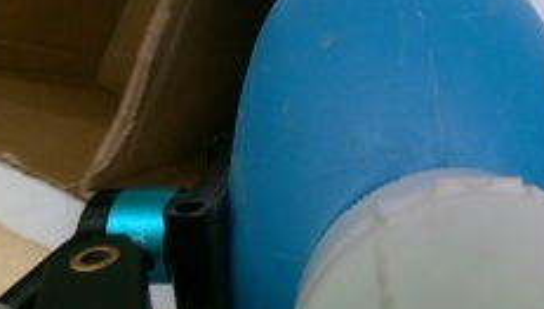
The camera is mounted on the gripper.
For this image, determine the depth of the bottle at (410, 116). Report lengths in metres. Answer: The bottle at (410, 116) sits about 0.082 metres away.
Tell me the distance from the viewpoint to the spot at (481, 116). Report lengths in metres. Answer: Approximately 0.082 metres.
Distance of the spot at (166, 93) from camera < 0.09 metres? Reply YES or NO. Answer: NO.
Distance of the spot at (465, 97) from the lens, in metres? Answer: The depth is 0.083 metres.
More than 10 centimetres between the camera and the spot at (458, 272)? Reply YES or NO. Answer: NO.
